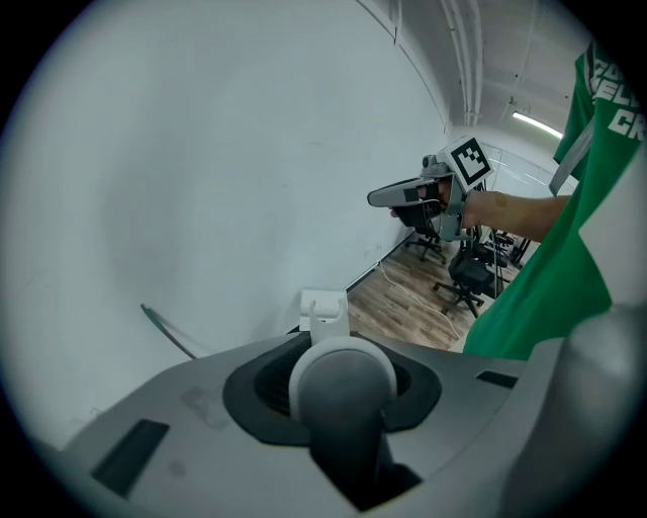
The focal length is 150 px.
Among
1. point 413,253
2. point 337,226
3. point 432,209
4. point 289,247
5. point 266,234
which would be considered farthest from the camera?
point 413,253

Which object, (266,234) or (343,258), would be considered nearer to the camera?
(266,234)

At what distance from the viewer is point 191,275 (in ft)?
1.369

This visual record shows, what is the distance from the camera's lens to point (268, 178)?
482 mm

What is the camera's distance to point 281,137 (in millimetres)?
433

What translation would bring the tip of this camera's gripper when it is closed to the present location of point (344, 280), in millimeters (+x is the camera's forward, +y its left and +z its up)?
(1136, -131, -132)

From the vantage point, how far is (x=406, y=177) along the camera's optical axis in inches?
50.83

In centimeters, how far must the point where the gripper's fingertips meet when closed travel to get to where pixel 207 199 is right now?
50.4

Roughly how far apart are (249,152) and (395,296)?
4.981 feet

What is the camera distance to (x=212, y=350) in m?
0.581

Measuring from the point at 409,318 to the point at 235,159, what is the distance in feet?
5.061

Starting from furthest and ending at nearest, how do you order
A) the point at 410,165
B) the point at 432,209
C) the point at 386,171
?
the point at 410,165, the point at 386,171, the point at 432,209

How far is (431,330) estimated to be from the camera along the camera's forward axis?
111.0 cm

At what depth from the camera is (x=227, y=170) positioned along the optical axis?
0.376 m

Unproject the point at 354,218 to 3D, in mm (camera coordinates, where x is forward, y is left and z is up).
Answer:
(959, -174, 260)

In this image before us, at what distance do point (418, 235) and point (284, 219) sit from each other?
2.466 m

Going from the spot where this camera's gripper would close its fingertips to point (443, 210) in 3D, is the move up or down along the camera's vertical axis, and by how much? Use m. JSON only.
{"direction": "up", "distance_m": 0.128}

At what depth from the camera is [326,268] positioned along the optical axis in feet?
3.220

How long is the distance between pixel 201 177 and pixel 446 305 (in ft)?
6.641

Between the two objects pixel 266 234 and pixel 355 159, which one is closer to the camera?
pixel 266 234

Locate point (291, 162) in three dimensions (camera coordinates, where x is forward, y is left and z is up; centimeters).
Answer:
(50.9, 13.3, 35.9)

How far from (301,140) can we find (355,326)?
1208 millimetres

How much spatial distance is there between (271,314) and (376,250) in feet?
3.672

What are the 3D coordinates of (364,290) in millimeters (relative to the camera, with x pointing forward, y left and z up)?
(1417, -353, -311)

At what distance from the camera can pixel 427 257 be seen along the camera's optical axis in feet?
6.542

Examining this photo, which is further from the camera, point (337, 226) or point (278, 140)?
point (337, 226)

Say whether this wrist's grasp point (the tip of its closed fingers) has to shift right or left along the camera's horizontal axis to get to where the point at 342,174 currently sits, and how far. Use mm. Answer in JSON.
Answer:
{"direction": "right", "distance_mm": 67}
